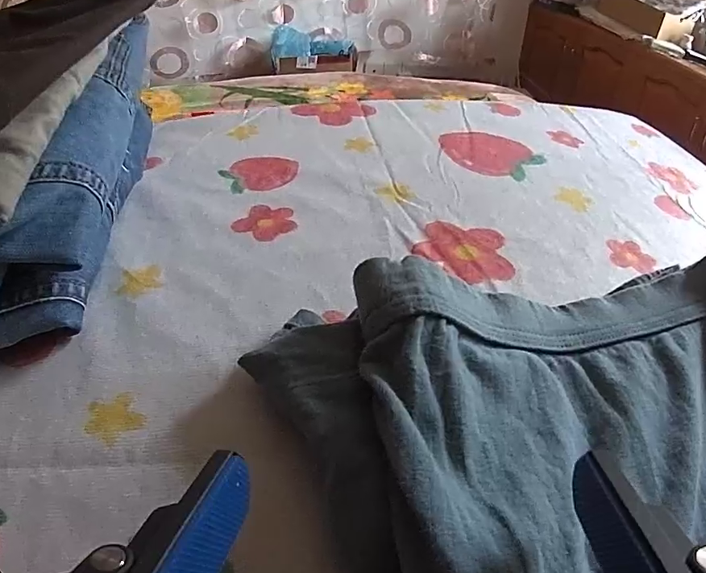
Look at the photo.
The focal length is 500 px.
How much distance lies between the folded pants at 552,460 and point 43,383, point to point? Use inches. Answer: Approx. 7.6 inches.
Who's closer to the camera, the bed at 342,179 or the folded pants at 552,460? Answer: The folded pants.
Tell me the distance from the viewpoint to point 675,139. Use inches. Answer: Approx. 51.9 inches.
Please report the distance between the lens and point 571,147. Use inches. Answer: Approx. 14.7 inches.
